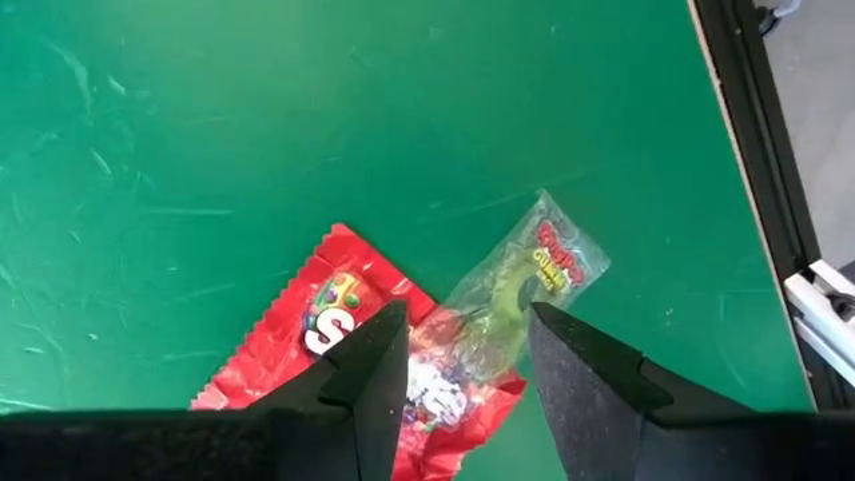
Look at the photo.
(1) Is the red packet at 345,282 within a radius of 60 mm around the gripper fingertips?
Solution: yes
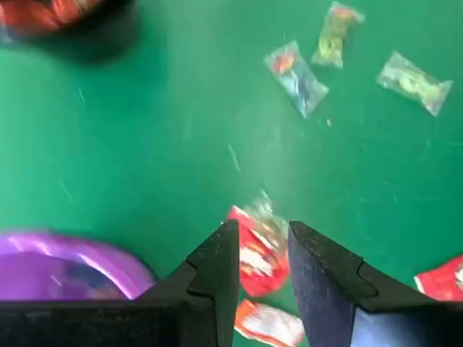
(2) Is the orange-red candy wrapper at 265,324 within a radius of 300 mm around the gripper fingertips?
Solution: yes
